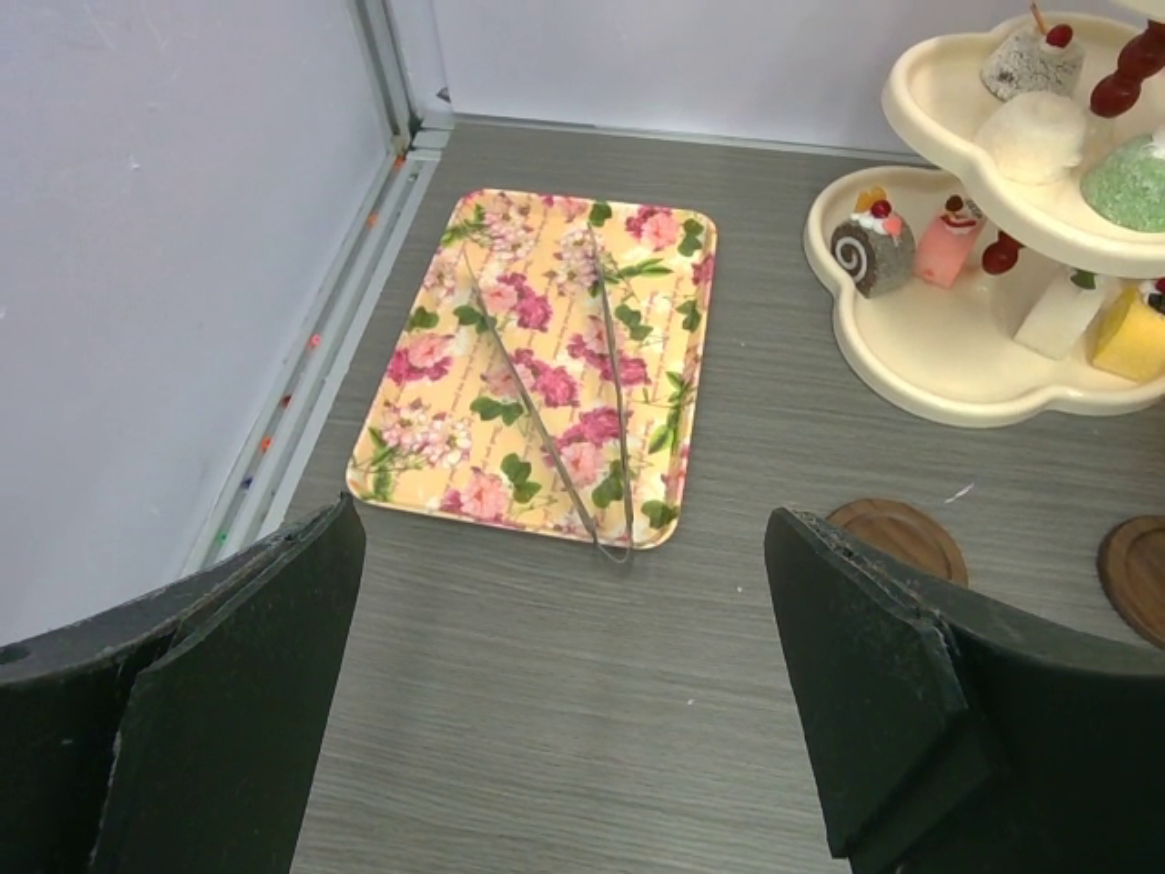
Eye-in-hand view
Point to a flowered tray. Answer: 455,346
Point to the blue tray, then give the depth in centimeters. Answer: not in view
